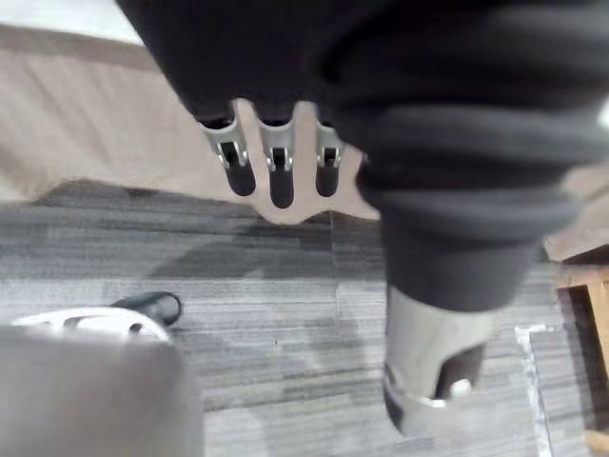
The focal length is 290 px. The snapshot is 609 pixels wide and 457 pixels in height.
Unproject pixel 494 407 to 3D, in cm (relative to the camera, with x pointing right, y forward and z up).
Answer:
(40.5, 64.3, -38.1)

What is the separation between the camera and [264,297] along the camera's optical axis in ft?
1.864

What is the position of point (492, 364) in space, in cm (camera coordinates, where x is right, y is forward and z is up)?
(42.0, 67.5, -29.8)

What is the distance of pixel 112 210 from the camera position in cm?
54.2

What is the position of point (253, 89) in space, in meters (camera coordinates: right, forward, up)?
(-0.017, 0.081, 0.041)

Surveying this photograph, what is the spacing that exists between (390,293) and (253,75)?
0.215ft

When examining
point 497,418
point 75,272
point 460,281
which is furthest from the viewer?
point 497,418

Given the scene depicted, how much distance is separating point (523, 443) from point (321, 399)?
496mm

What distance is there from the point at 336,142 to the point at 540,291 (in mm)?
921

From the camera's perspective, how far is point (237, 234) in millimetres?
590

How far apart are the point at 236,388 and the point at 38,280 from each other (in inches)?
14.95

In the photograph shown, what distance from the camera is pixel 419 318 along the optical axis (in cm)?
6.3

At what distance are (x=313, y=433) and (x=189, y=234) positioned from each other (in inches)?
17.29

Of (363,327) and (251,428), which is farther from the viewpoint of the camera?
(363,327)

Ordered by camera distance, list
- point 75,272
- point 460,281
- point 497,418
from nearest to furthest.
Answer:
1. point 460,281
2. point 75,272
3. point 497,418

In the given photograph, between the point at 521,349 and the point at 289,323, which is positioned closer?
the point at 289,323

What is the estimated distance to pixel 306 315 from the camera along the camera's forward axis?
0.580 m

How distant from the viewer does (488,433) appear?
2.041ft

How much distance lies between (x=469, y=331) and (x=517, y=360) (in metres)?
0.837

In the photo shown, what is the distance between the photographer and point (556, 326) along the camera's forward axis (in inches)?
30.44

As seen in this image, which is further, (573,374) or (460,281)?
(573,374)

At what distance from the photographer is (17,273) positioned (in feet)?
1.543

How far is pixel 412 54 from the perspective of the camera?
1.77 inches
